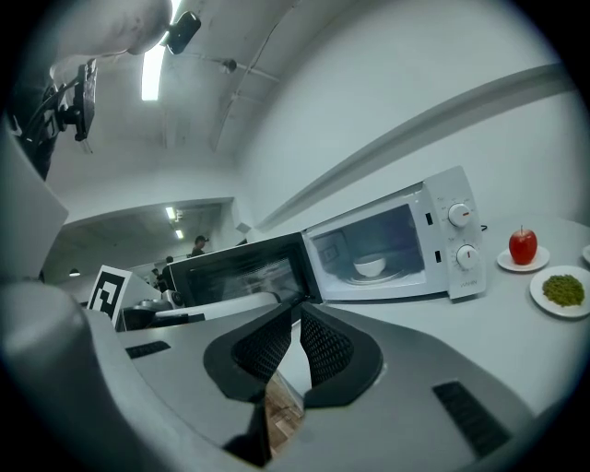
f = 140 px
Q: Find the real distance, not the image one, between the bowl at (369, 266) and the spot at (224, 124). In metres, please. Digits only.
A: 2.74
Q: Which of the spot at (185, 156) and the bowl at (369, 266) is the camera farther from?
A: spot at (185, 156)
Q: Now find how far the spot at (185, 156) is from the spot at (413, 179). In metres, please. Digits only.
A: 3.13
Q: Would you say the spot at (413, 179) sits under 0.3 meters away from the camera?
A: No
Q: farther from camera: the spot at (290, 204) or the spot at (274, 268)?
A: spot at (290, 204)
